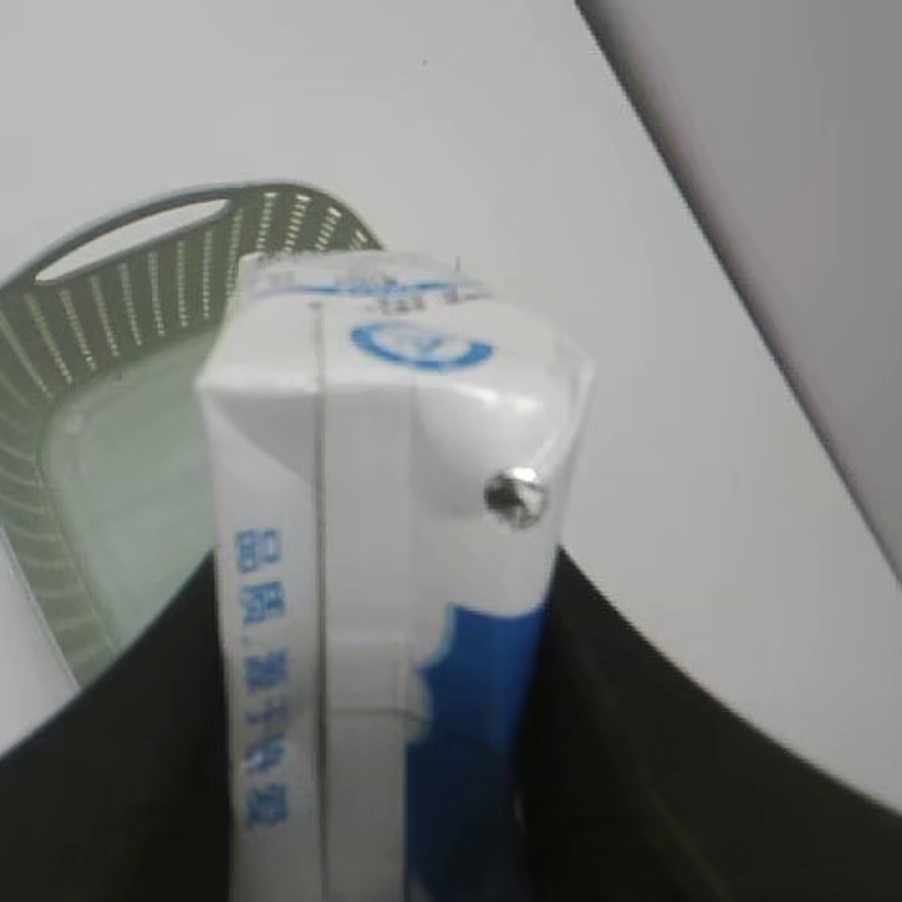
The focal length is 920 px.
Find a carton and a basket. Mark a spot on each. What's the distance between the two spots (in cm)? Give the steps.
Carton: pixel (389, 566), depth ≈ 8.5 cm
Basket: pixel (57, 472), depth ≈ 34.5 cm
Gap across the image ≈ 12.6 cm
Depth gap = 34.5 − 8.5 = 26.0 cm
Total distance = √(gap across the image² + depth gap²) = √(12.6² + 26.0²) = 28.9 cm
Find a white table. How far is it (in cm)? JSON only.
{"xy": [19, 153], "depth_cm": 37.2}
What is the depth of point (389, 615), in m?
0.086
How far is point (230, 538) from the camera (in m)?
0.084
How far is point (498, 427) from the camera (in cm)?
7.9
